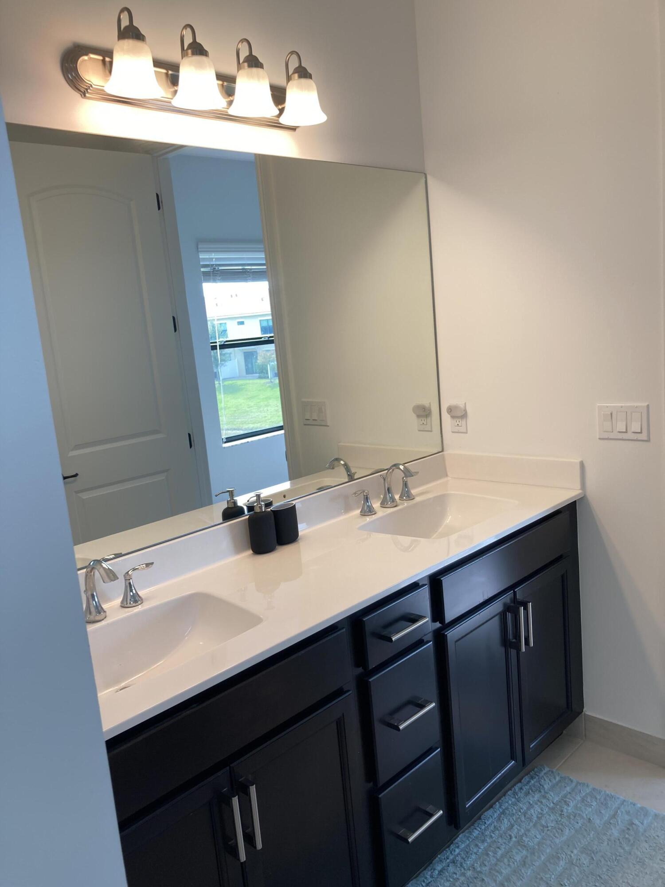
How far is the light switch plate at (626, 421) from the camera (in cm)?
224.9
